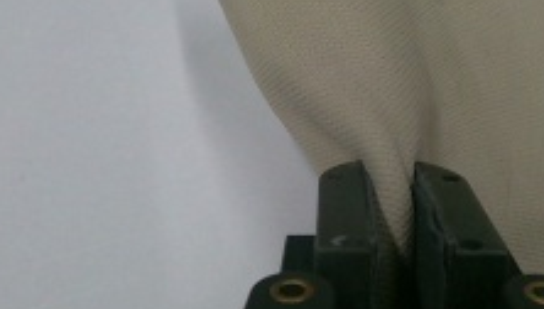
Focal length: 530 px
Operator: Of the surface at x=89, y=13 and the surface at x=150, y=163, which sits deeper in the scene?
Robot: the surface at x=89, y=13
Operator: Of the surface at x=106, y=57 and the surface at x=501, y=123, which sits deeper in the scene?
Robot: the surface at x=106, y=57
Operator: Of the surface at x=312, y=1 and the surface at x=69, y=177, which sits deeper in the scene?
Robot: the surface at x=69, y=177
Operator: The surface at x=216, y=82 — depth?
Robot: 0.150 m
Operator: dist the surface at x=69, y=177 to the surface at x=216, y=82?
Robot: 0.045 m
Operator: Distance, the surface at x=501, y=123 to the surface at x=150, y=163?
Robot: 0.088 m
